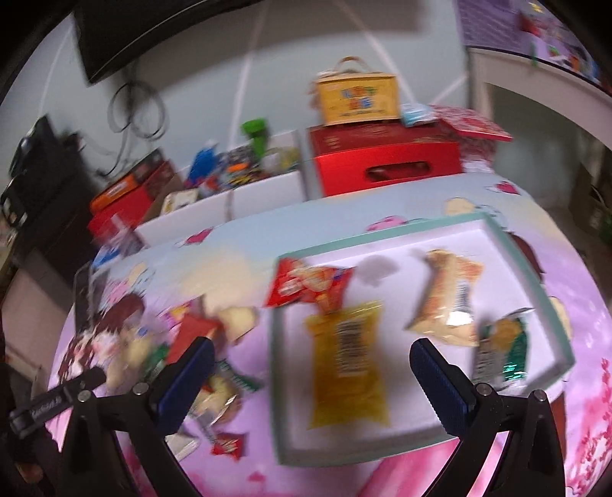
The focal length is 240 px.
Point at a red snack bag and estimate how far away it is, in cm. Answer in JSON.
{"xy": [321, 285], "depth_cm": 23.0}
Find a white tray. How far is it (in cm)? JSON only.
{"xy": [507, 287], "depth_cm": 20.1}
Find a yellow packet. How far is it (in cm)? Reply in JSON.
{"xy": [349, 390], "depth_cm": 18.9}
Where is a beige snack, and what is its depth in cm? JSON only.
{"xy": [445, 316], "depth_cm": 17.8}
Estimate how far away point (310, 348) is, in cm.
22.7
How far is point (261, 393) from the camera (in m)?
0.205
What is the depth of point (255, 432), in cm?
17.9
